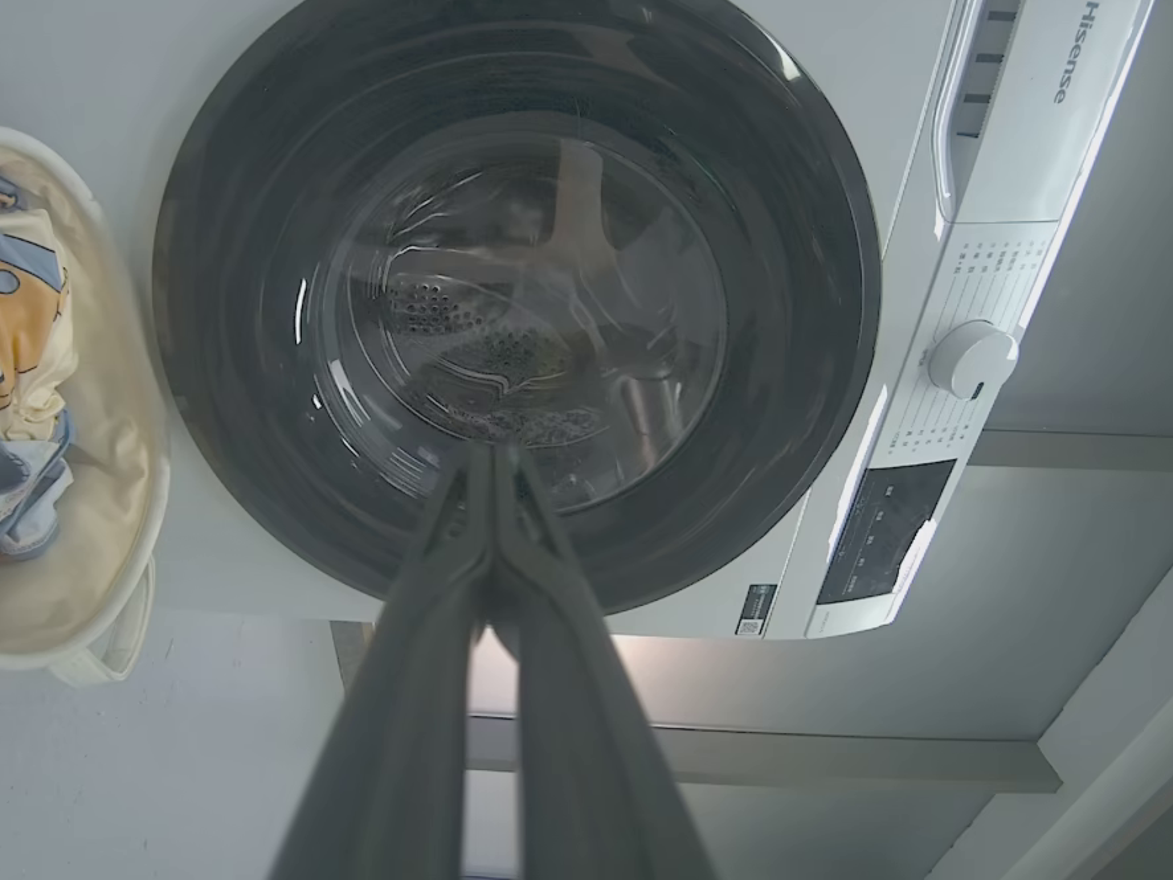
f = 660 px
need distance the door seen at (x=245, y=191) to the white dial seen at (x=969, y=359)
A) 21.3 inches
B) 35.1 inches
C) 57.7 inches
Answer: A
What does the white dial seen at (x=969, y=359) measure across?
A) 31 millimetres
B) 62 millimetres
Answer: B
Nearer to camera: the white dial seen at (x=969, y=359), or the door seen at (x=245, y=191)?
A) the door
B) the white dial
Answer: A
